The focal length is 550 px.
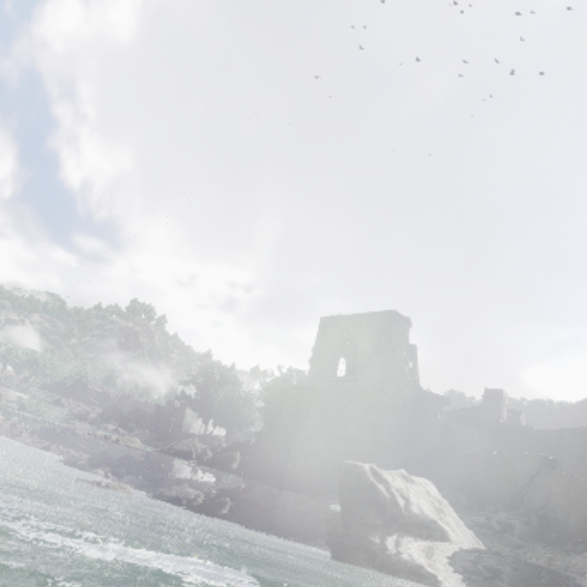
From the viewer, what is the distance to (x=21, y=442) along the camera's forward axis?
27.9 meters

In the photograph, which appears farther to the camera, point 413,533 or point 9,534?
point 413,533

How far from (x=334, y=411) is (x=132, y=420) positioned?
152 ft

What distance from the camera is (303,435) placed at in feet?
110

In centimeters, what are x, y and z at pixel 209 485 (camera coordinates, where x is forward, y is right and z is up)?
(3211, -509, -1180)

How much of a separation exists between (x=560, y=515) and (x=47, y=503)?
18474mm

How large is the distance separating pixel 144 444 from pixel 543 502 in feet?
151

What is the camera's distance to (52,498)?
47.2 feet

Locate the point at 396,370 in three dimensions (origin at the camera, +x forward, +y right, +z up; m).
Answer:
(32.64, 6.11, -4.82)

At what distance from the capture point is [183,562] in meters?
11.7

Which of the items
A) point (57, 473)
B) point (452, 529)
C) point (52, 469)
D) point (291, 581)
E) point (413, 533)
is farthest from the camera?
point (52, 469)

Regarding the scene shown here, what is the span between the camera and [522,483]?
2297 cm

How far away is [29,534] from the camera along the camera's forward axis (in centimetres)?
901

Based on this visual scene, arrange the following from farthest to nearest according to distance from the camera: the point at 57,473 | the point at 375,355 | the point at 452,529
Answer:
the point at 375,355 → the point at 57,473 → the point at 452,529

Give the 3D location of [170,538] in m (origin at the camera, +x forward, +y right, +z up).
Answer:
(14.40, -3.39, -6.81)

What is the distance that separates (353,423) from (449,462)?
5670 millimetres

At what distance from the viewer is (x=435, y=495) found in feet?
54.8

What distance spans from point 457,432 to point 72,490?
23.7m

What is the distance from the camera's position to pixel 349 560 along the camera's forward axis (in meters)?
13.1

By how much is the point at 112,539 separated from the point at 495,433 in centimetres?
3132

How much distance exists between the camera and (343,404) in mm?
32557

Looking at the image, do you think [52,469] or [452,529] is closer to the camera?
[452,529]

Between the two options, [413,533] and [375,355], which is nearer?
[413,533]
